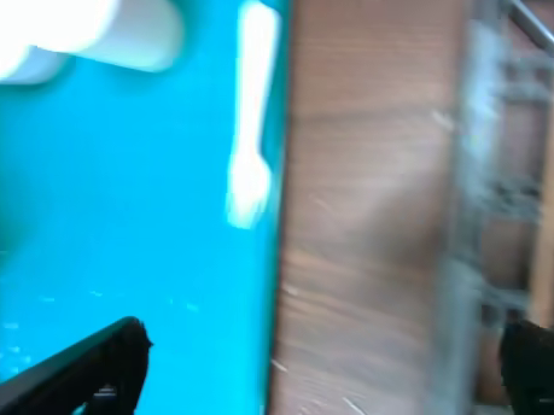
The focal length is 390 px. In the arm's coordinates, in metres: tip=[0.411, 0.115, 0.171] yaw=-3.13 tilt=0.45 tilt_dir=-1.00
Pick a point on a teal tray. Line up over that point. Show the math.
Teal tray: pixel (105, 241)
Spot straight below the gripper: (390, 234)
Gap right in the image ≈ -0.237 m
Gap up in the image ≈ -0.016 m
Image right, in the arm's axes = (cos(yaw), sin(yaw)) = (cos(-3.13), sin(-3.13)) = (-1.000, -0.012)
Image up, in the arm's axes = (-sin(yaw), cos(yaw)) = (0.012, -1.000)
Move = gap right × image right + gap up × image up = -0.237 × (-1.000, -0.012) + (-0.016) × (0.012, -1.000) = (0.237, 0.019) m
New position = tip + move = (0.411, 0.115) + (0.237, 0.019) = (0.648, 0.134) m
Length of the move = √(0.237² + 0.019²) = 0.238 m
Lined up already (within 0.02 m)? 0.238 ≥ 0.02, so no
